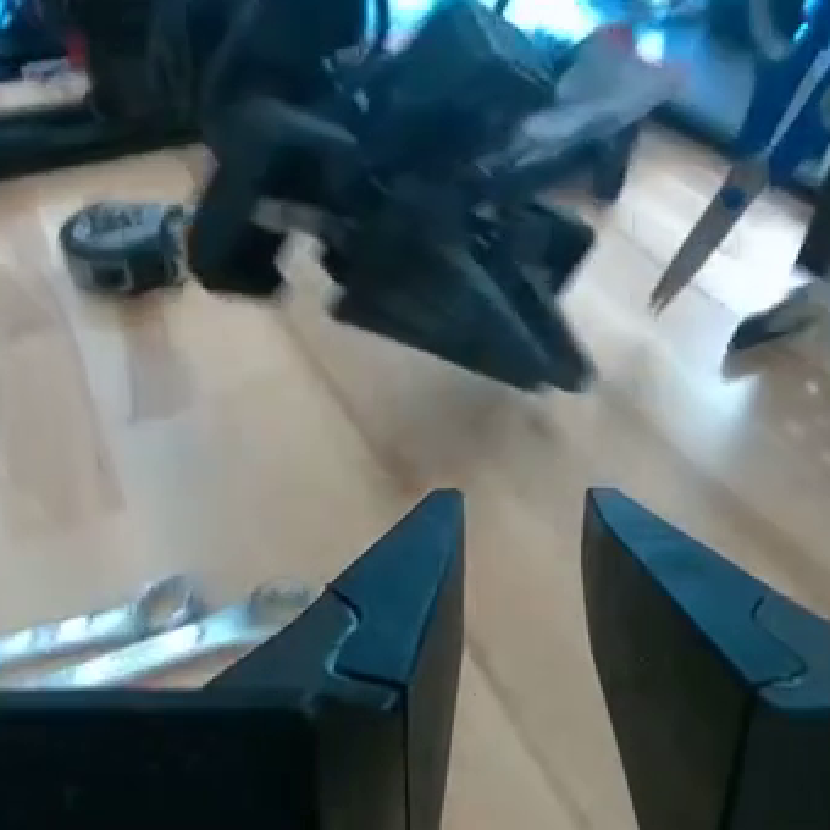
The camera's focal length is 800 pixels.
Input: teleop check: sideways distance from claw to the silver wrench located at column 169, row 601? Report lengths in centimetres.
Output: 11.9 centimetres to the left
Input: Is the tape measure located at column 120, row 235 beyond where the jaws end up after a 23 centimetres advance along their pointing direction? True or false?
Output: true
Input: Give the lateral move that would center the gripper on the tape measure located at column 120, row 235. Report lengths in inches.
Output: 7.8 inches to the left
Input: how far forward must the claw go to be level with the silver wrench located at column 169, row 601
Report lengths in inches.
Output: about 5.6 inches
